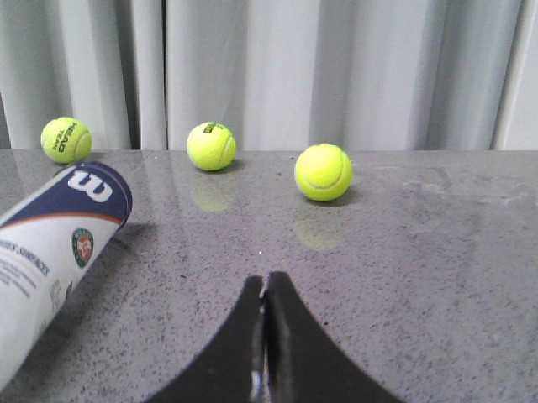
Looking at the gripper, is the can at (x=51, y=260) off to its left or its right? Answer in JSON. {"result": "left"}
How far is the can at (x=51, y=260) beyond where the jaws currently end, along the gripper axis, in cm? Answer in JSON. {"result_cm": 14.6}
